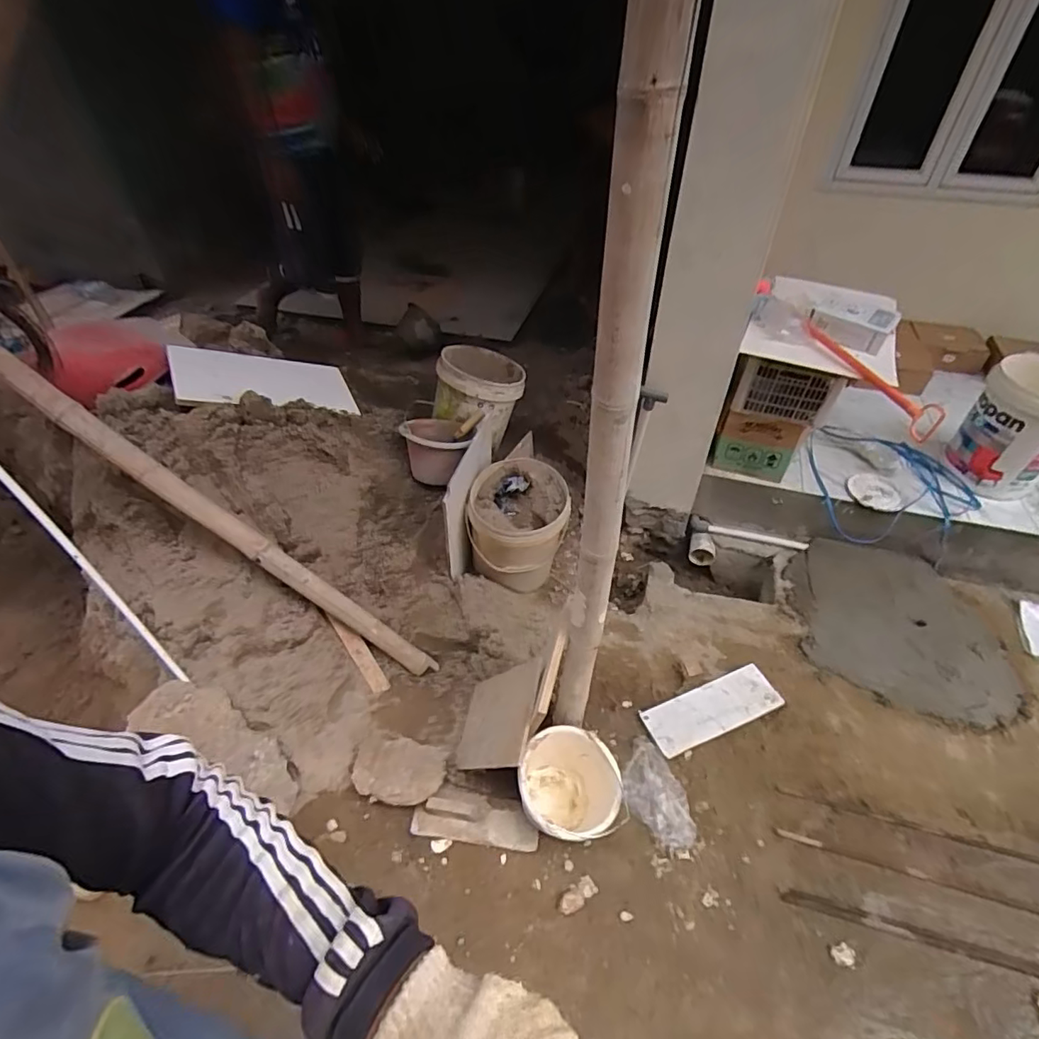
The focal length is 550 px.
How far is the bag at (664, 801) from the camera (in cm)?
149.8
